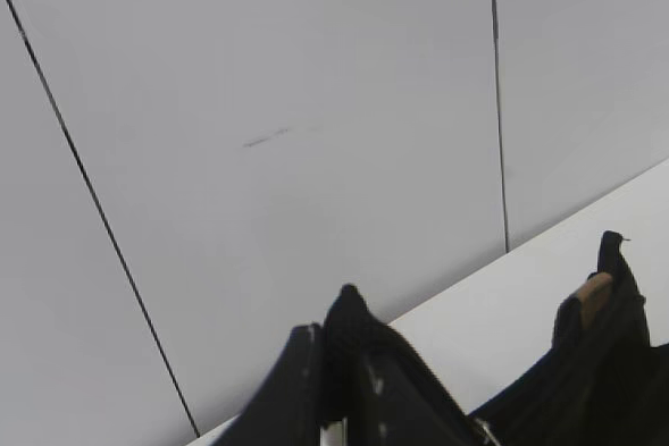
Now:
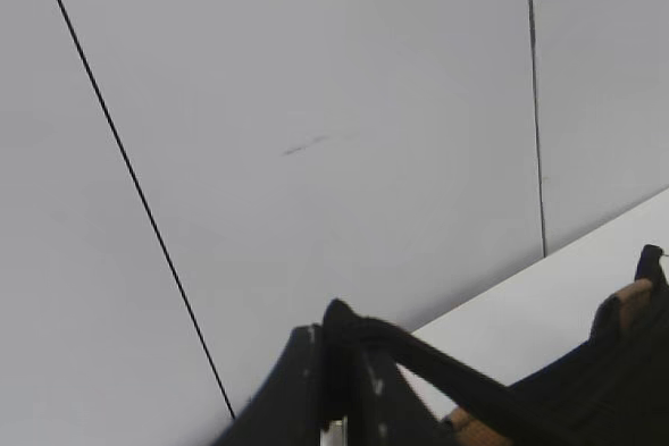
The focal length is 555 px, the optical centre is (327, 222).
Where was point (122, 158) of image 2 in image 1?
[67, 150]
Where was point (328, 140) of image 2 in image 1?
[290, 133]
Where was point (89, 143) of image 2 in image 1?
[30, 134]
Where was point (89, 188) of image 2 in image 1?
[31, 184]
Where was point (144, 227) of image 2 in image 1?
[94, 225]
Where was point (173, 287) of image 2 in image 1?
[126, 289]
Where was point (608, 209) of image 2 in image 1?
[567, 204]
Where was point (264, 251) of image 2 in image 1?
[223, 249]
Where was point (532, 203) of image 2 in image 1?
[494, 198]
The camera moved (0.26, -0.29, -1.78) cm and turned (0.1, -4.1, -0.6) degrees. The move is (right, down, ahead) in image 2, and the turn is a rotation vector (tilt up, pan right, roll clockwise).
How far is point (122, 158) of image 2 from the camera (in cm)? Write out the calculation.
In image 1: (67, 150)
Lens distortion: small
Corrected for the turn = (67, 150) rotated by (-0.1, 4.1, 0.6) degrees = (115, 151)
Parallax in x = 115 - 122 = -7 px, too small to triangulate
Estimated depth ≈ 43.2 cm
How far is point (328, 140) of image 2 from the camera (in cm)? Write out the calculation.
In image 1: (290, 133)
Lens distortion: small
Corrected for the turn = (290, 133) rotated by (-0.1, 4.1, 0.6) degrees = (331, 134)
Parallax in y = 134 - 140 = -6 px, too small to triangulate
Estimated depth ≈ 50.8 cm
